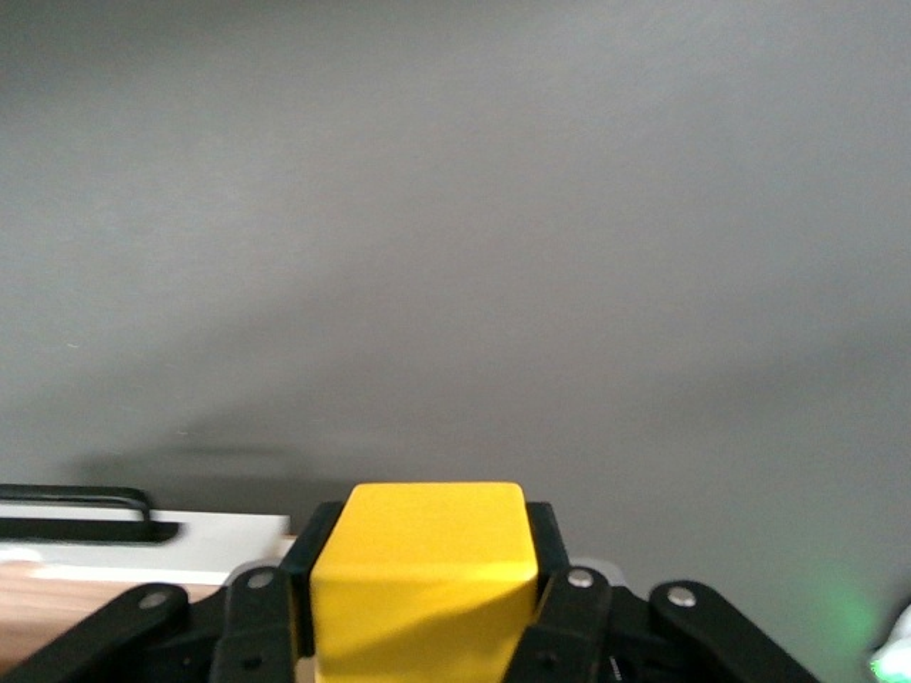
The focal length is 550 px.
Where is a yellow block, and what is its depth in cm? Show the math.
Location: (424, 572)
Endpoints: (311, 582), (534, 582)
Apparent size = 534 − 311 = 223 px
Real size ≈ 4.7 cm
Depth = focal length × real size ÷ apparent size = 550 × 4.7 ÷ 223 = 11.6 cm
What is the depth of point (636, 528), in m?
0.551
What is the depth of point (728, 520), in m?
0.551
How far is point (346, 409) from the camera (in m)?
0.523
